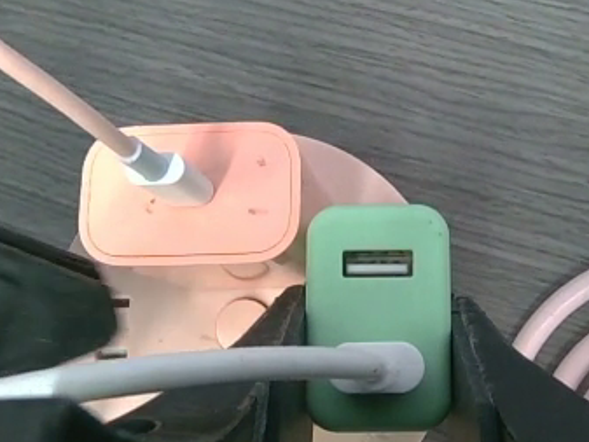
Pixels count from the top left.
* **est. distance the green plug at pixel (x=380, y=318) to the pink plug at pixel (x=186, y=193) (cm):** 4.2
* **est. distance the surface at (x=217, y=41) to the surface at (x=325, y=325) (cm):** 12.9
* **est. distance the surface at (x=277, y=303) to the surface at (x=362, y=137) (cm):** 8.2
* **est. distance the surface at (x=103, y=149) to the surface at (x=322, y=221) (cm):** 4.7
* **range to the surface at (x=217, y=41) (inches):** 8.7
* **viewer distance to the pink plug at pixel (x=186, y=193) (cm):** 12.8
